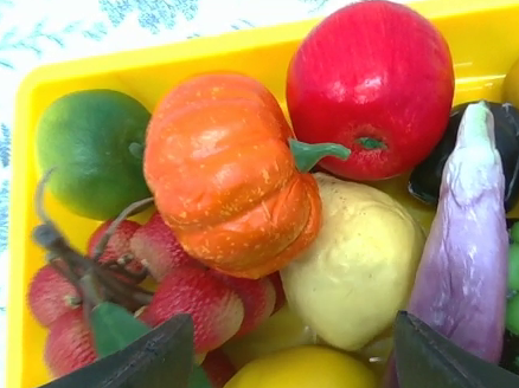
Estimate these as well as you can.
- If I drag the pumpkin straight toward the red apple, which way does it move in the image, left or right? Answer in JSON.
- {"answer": "right"}
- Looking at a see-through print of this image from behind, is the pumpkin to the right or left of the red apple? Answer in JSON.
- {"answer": "right"}
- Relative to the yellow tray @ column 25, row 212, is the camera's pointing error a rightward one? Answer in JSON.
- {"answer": "yes"}
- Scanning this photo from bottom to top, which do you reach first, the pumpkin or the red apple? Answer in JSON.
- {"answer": "the pumpkin"}
